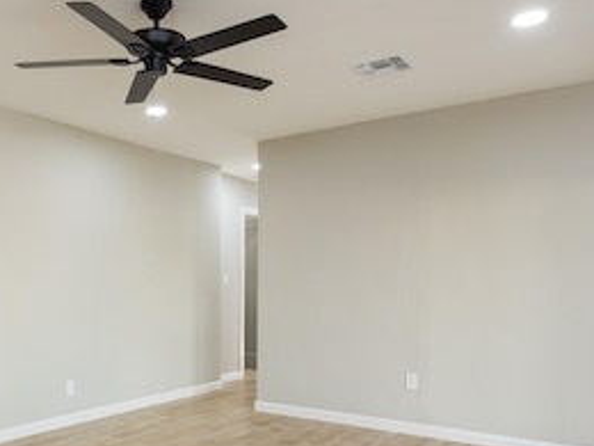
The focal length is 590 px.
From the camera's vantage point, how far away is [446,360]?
16.7ft

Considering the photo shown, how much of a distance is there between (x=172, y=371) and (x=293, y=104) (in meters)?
3.03

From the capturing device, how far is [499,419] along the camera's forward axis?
4.87 metres

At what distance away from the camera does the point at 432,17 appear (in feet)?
11.6

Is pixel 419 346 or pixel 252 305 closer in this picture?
pixel 419 346

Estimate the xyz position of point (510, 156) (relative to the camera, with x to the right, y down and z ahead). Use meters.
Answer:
(1.48, -0.45, 5.06)

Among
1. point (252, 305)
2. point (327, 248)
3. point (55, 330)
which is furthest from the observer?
point (252, 305)

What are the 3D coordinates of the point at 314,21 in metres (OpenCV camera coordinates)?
(0.03, -1.04, 3.40)

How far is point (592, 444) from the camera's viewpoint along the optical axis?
181 inches

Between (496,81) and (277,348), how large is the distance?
2.80 meters

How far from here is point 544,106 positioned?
501 cm

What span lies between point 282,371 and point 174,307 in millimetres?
1369

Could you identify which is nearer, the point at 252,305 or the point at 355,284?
the point at 355,284

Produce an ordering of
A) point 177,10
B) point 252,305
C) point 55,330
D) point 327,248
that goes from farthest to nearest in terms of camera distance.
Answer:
1. point 252,305
2. point 327,248
3. point 55,330
4. point 177,10

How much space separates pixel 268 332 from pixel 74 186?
231cm

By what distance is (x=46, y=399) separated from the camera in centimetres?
449

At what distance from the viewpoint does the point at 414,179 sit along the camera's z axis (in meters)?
5.34

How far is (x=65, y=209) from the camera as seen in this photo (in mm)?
4885

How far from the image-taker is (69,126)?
5.01 meters

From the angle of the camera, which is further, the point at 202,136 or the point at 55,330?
the point at 202,136

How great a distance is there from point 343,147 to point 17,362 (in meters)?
3.40

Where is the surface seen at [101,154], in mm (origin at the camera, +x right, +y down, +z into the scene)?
(-1848, -643, 5356)

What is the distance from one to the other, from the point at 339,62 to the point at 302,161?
1807 mm
